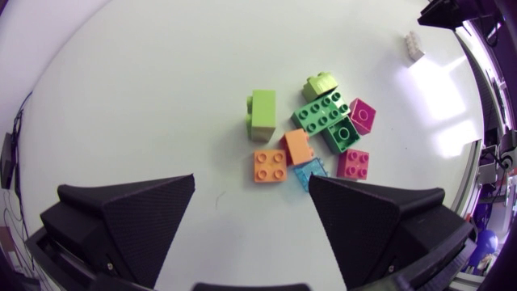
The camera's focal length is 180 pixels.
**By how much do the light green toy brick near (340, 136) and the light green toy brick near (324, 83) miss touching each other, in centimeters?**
approx. 3cm

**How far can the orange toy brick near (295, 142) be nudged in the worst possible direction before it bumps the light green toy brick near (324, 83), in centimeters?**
approx. 4cm

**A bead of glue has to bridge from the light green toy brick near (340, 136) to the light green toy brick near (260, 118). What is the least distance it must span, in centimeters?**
approx. 6cm

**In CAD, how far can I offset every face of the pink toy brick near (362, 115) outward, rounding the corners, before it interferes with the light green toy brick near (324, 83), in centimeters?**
approx. 3cm

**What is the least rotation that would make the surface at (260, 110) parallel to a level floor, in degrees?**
approx. 2°

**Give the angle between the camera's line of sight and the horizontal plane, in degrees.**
approx. 81°

